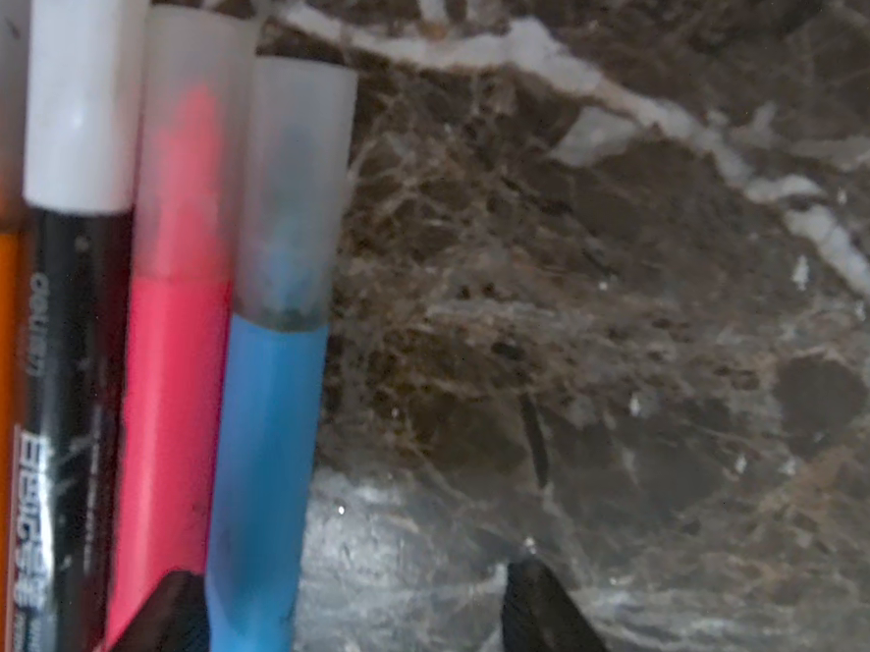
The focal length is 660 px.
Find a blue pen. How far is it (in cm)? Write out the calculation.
Pixel: (301, 94)
Endpoints: (219, 437), (313, 447)
Size in the image = sqrt((313 - 219)^2 + (447 - 437)^2) = 95 px
Actual size: about 1.4 cm
Distance from the camera = focal length * actual size / size in the image = 660 * 1.4 / 95 = 9.7 cm
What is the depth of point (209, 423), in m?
0.101
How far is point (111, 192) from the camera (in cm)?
9.4
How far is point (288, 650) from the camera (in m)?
0.108
